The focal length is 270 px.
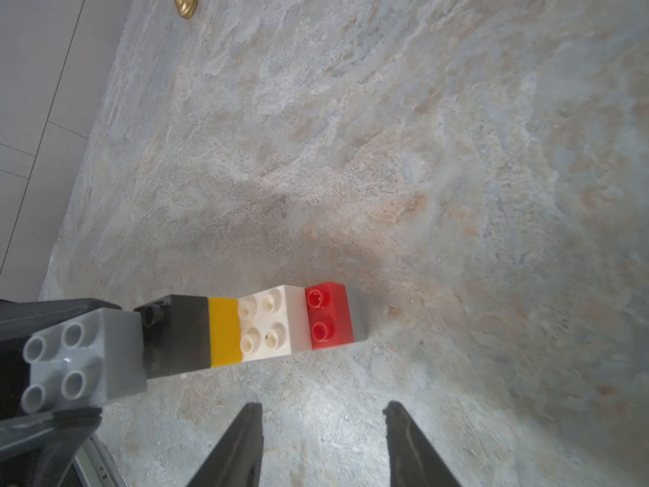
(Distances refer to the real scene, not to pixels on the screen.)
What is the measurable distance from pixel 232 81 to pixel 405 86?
19.5 cm

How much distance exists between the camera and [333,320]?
14.4cm

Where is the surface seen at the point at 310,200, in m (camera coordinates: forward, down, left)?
(0.214, -0.030, 0.011)

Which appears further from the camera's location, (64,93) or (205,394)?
(64,93)

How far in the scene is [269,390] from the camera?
19.8 centimetres

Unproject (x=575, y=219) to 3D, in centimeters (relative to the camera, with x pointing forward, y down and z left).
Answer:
(13.2, -1.0, -11.9)

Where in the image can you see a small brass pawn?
[185,6]

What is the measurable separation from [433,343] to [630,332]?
79mm

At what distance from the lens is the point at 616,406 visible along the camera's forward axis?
112 mm

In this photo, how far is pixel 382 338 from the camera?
0.543 feet

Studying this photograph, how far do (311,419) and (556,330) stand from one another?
146mm

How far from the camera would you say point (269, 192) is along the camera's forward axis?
0.782 feet

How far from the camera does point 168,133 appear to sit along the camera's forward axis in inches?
13.69

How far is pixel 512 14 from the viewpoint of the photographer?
0.542 feet

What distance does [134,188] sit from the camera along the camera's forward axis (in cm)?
37.0

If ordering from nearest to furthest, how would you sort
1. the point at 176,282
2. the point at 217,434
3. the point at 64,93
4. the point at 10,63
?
the point at 217,434 < the point at 176,282 < the point at 10,63 < the point at 64,93

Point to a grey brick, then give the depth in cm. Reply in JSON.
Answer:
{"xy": [82, 362], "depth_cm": 10.6}

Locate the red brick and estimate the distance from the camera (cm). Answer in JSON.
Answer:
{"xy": [329, 316], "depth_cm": 14.5}

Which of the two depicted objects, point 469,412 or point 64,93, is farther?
point 64,93

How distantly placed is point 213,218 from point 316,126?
13.0 cm
